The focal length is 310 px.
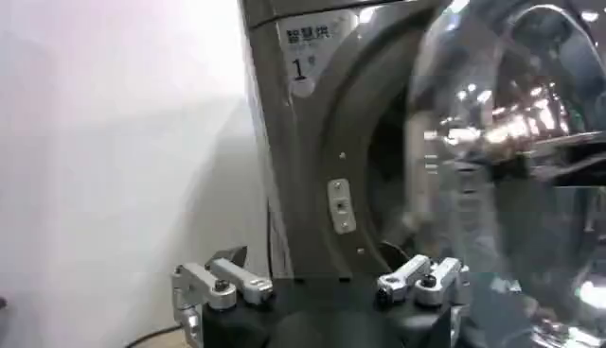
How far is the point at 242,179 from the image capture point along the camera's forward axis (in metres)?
1.279

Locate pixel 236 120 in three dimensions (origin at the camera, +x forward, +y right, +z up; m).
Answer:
(1.297, -0.281, 0.239)

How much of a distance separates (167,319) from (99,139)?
29.05 inches

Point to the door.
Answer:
(511, 142)

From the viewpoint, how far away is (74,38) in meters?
1.219

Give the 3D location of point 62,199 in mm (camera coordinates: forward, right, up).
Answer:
(1160, -902, -79)

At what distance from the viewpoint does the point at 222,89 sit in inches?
51.10

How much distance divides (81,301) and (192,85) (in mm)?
919

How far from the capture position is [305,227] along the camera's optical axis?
0.491m

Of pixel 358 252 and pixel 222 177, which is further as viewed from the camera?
pixel 222 177

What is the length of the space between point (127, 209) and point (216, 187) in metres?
0.342

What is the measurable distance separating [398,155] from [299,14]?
26.9 cm

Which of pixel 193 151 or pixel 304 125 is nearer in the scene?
pixel 304 125

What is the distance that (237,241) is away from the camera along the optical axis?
1250 millimetres

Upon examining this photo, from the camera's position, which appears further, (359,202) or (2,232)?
(2,232)

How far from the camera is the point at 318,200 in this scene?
0.487 metres

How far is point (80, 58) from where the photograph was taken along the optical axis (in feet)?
3.990

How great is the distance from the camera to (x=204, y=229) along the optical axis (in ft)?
4.049
